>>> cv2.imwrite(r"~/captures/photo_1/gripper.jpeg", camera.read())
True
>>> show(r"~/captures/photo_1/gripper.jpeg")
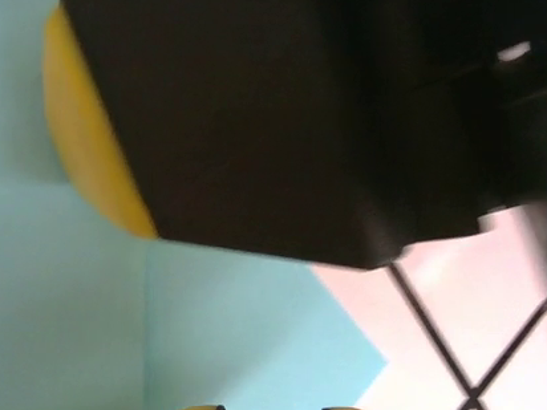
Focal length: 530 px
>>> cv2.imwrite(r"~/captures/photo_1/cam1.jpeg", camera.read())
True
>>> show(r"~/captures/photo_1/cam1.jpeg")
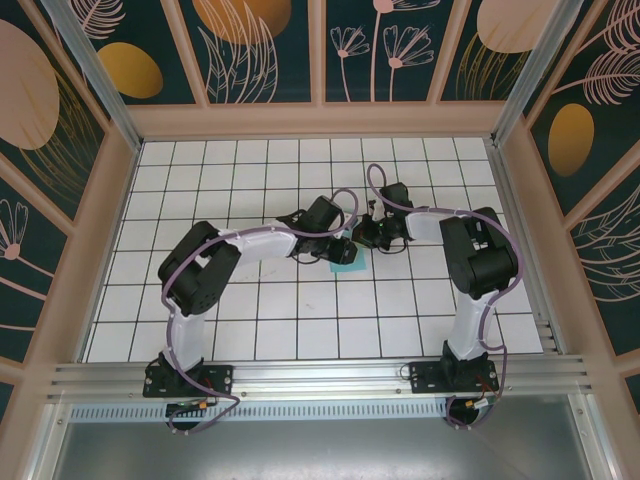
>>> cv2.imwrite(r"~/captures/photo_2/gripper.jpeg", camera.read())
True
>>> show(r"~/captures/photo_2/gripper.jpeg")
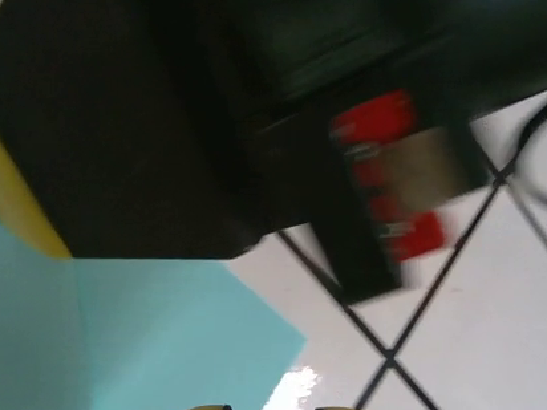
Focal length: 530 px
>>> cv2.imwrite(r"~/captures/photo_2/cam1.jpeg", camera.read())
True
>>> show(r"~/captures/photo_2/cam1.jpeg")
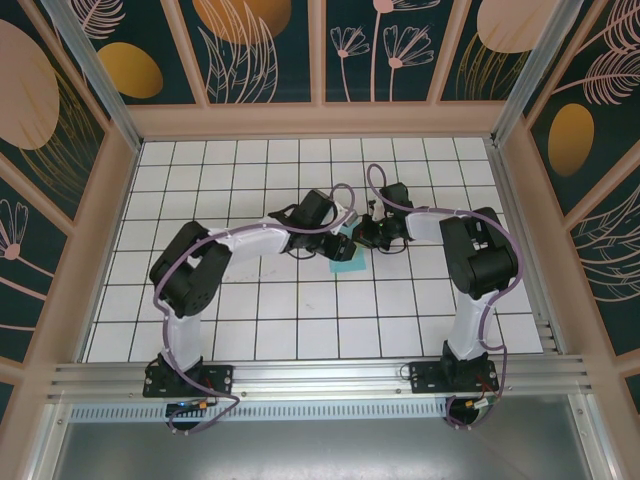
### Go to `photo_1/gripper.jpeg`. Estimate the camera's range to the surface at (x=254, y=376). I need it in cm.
12.3cm

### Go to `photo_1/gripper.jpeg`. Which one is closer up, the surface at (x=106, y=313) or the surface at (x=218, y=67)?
the surface at (x=218, y=67)

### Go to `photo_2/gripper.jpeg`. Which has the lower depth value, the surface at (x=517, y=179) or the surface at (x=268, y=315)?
the surface at (x=268, y=315)

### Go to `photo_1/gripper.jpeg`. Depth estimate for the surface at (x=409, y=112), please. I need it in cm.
6.4cm

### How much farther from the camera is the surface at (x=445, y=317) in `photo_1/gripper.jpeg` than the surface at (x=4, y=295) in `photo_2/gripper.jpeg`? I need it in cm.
3.1cm

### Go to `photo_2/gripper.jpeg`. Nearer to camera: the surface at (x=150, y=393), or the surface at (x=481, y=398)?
the surface at (x=150, y=393)

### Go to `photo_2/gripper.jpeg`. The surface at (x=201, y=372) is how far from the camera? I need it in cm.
14.3cm

